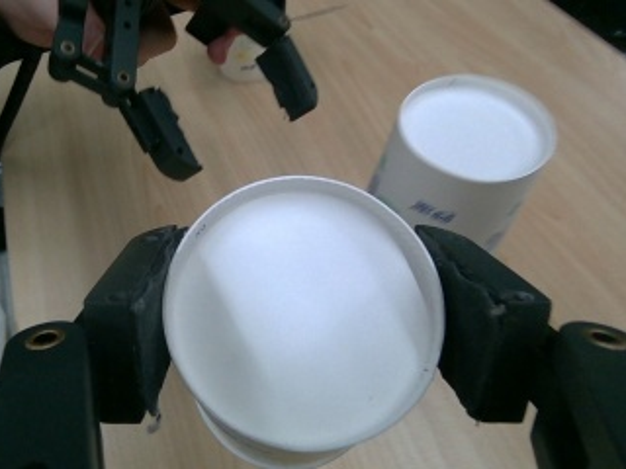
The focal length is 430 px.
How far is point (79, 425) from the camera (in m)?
0.052
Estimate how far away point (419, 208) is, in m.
0.164
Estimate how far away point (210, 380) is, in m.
0.077
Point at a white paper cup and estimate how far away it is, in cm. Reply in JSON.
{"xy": [470, 145], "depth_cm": 15.4}
